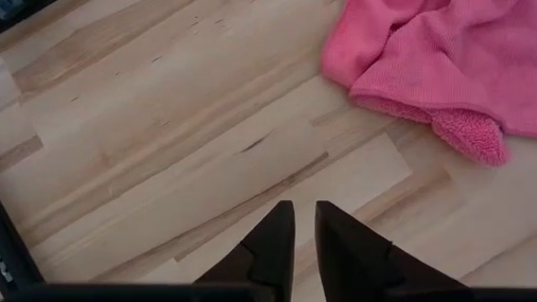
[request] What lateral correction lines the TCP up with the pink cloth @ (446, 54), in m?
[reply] I'd say 0.124 meters right.
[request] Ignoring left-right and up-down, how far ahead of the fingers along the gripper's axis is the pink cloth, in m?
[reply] The pink cloth is 0.182 meters ahead.
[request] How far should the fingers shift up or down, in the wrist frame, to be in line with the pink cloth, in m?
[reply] You need 0.042 meters up.
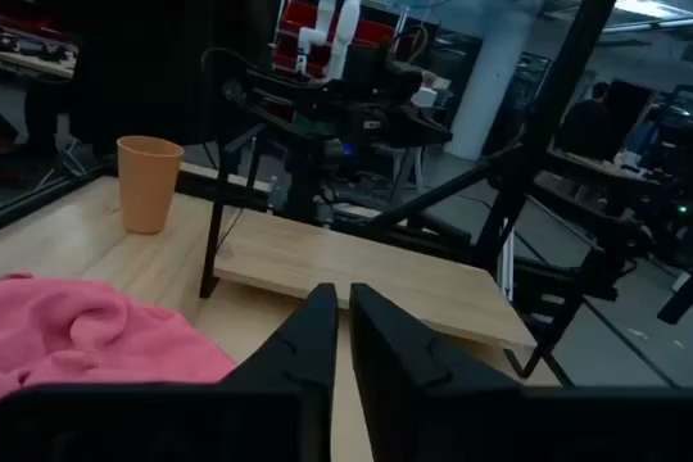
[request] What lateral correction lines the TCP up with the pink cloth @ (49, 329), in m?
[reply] I'd say 0.237 meters left.
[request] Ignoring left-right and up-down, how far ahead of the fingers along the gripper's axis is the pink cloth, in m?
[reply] The pink cloth is 0.210 meters ahead.
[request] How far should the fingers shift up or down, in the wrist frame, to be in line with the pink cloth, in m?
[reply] You need 0.143 meters down.
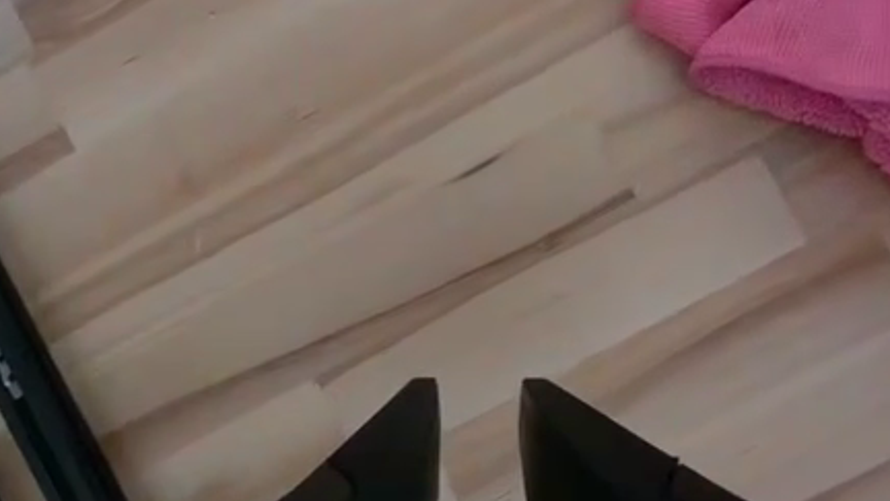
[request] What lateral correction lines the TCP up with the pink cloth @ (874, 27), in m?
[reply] I'd say 0.150 meters right.
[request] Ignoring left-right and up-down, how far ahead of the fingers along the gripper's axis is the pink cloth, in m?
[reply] The pink cloth is 0.156 meters ahead.
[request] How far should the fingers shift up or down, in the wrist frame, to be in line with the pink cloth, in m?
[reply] You need 0.066 meters up.
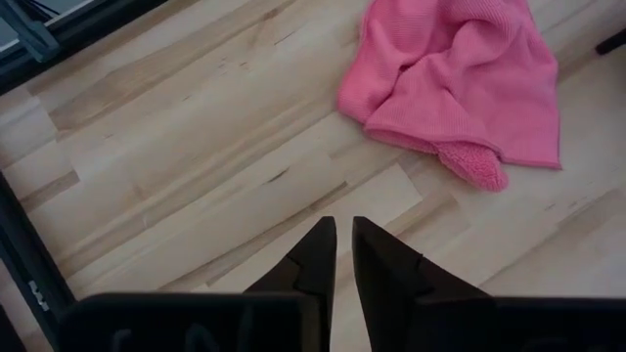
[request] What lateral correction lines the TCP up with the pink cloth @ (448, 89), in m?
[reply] I'd say 0.105 meters right.
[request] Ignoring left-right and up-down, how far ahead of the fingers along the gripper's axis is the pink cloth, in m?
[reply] The pink cloth is 0.187 meters ahead.
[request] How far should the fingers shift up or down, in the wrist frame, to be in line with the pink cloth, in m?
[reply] You need 0.035 meters up.
